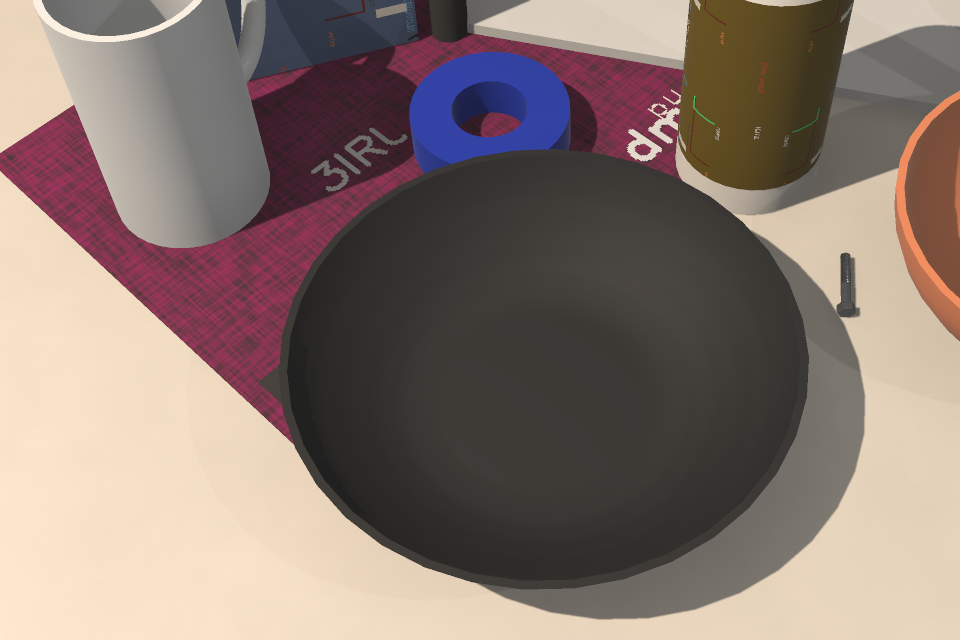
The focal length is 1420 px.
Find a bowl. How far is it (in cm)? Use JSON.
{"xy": [543, 369], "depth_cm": 53.2}
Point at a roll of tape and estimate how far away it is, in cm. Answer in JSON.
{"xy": [487, 93], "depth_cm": 60.6}
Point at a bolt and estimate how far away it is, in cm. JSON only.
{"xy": [845, 279], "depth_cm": 54.9}
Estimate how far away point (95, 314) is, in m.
0.56
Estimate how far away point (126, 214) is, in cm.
57.6
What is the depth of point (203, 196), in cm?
55.8
